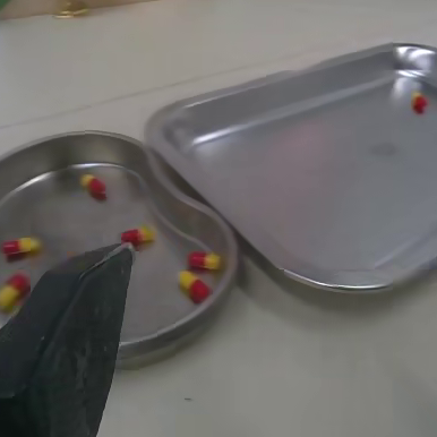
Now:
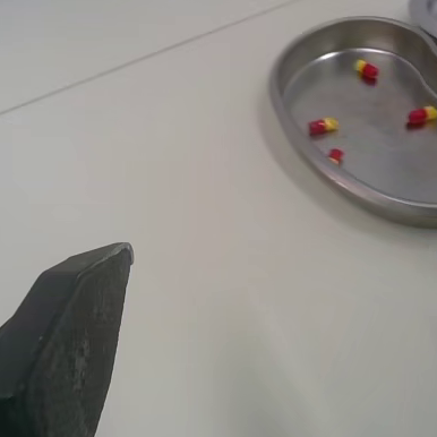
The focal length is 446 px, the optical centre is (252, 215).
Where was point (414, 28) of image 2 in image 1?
[146, 147]
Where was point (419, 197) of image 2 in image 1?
hidden
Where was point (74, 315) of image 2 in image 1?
on the gripper
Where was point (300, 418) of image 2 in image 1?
out of view
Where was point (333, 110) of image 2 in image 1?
[43, 228]
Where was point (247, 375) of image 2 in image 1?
out of view
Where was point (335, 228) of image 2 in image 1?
out of view
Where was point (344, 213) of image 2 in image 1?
out of view
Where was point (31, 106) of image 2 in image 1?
out of view
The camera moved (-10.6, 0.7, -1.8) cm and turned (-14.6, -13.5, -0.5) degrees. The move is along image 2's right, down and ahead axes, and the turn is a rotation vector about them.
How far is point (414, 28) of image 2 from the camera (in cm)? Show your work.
In image 1: (146, 147)
Lens distortion: small
Without the rotation = (146, 147) rotated by (14.6, 13.5, 0.5) degrees = (251, 26)
Disparity in x = 251 − 414 = -163 px
Pixels from centre = 251 − 252 = -1 px
Depth = (focal length × move right − pixels from centre × move ahead) / disparity = (446 × (-10.6) − (-1) × (-1.8)) / (-163) = (-4727.6 − 1.8) / (-163) = -4729.4 / (-163) = 29.0 cm
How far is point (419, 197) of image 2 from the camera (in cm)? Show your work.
In image 1: hidden, so can't triangulate
Depth by eye ≈ 23.2 cm
